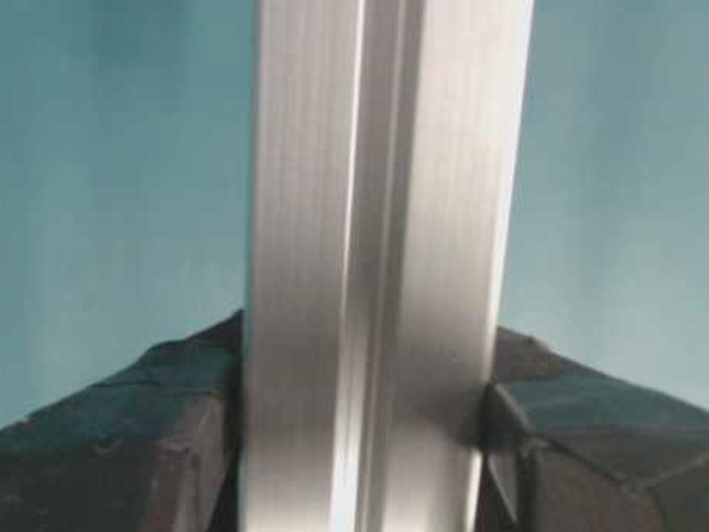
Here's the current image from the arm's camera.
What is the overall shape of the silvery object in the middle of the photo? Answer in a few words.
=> A long, straight bar
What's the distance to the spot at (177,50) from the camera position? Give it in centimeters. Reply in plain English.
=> Somewhere near 35.7cm.
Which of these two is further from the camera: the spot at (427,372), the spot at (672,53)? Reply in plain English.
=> The spot at (672,53) is farther.
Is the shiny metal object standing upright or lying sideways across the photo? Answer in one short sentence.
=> It is upright in the photo, running from top to bottom.
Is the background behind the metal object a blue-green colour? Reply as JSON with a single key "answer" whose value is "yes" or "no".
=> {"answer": "yes"}
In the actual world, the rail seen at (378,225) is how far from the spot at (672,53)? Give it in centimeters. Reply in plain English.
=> About 28.5cm.
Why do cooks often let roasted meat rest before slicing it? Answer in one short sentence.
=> Resting helps the meat keep more of its juices when it is cut.
